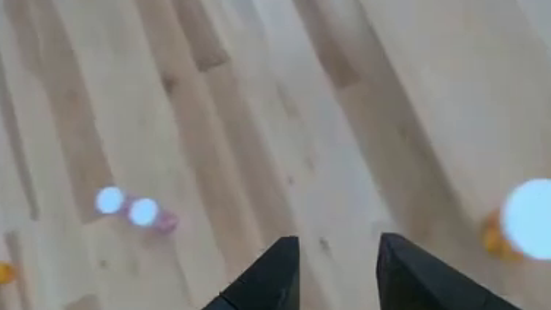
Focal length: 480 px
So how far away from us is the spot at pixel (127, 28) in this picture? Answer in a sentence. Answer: The range from the camera to the spot at pixel (127, 28) is 0.583 meters.
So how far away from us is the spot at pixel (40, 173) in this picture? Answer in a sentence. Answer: The range from the camera to the spot at pixel (40, 173) is 0.546 meters.
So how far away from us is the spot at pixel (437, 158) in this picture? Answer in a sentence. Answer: The range from the camera to the spot at pixel (437, 158) is 0.336 meters.
